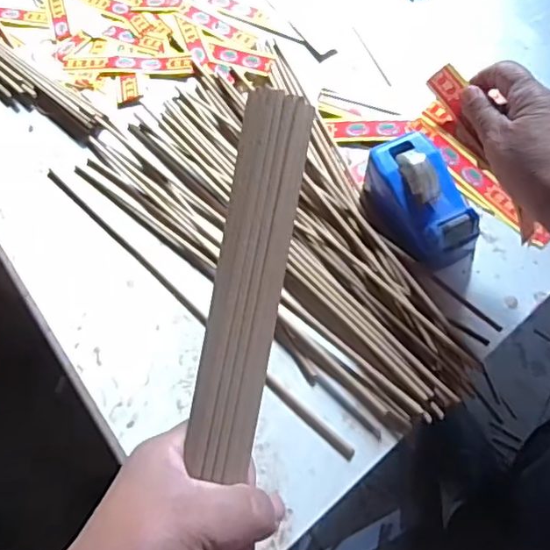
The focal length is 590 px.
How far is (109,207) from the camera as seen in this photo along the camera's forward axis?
519 mm

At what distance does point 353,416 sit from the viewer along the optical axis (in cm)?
44.4

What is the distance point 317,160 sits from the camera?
0.51m

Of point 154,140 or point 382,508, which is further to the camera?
point 382,508

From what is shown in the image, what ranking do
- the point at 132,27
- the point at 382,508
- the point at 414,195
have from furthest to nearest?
the point at 382,508 > the point at 132,27 > the point at 414,195

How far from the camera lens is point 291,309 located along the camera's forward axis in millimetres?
469

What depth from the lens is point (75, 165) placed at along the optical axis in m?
0.54

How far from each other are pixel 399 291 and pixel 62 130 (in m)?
0.35

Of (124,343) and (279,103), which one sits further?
(124,343)

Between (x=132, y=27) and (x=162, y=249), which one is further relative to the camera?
(x=132, y=27)

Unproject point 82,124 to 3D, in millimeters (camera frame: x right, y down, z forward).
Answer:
(-184, -146, 545)

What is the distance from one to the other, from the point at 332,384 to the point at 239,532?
0.19m

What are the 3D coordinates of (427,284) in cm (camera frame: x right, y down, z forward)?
(11.7, 0.2, 46.4)

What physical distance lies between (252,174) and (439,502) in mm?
636

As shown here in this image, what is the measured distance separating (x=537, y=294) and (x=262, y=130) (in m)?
0.29

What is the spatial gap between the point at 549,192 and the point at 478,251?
0.13 metres

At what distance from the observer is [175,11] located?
23.27 inches

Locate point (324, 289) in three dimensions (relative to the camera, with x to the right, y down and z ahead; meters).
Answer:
(0.038, 0.006, 0.475)

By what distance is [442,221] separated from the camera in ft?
1.46

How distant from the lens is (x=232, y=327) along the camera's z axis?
0.28 metres

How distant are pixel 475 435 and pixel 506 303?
41.4 centimetres

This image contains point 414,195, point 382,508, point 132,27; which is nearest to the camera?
point 414,195

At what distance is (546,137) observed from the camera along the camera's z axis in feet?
1.17
